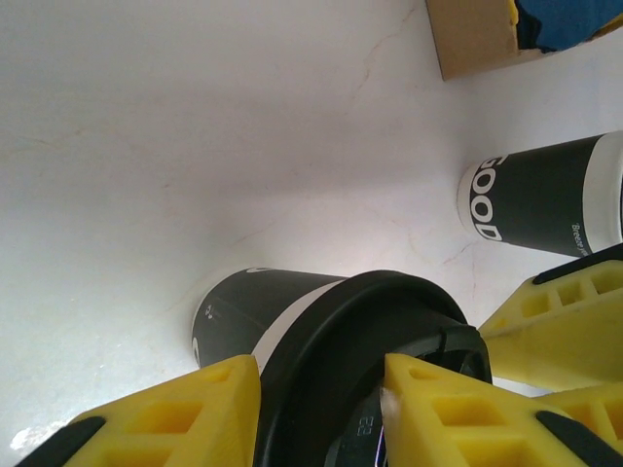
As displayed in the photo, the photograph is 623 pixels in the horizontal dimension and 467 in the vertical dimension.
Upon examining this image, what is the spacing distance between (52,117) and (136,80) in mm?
39

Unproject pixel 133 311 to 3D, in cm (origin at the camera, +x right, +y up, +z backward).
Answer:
(-8.4, -3.7, -18.0)

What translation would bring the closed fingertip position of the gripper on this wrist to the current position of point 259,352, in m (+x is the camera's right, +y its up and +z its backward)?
(-0.016, 0.002, -0.011)

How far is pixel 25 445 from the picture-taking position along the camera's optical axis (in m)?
0.161

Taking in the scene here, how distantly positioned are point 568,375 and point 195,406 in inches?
5.12

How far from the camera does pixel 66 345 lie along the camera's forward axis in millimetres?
166

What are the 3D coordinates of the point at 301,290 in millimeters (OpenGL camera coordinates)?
(-4, -19, -129)

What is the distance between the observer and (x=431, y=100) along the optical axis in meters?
0.275

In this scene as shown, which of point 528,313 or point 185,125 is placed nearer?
point 528,313

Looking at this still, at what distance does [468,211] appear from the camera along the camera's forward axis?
0.288m

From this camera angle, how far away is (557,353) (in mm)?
131

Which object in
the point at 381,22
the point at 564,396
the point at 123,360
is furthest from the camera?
the point at 381,22

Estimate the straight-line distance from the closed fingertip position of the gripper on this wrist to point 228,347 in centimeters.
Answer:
6.0

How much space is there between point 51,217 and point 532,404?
18.0 cm

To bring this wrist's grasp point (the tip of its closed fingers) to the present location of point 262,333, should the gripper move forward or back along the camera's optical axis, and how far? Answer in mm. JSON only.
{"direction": "forward", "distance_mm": 28}

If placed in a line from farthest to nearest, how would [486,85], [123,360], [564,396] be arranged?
[486,85] → [123,360] → [564,396]

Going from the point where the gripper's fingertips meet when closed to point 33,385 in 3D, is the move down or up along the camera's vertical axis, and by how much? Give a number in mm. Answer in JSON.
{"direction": "down", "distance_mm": 30}

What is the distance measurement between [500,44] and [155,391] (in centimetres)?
26.7

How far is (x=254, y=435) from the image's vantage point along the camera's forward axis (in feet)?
0.290

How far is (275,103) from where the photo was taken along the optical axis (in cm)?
21.1

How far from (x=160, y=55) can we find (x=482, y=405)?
189 millimetres

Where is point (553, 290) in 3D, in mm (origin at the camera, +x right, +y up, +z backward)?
(87, -21, -136)

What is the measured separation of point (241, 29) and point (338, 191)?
104 millimetres

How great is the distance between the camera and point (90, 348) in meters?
0.171

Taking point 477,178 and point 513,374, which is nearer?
point 513,374

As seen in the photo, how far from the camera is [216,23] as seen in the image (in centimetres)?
19.2

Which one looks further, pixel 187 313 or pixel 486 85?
pixel 486 85
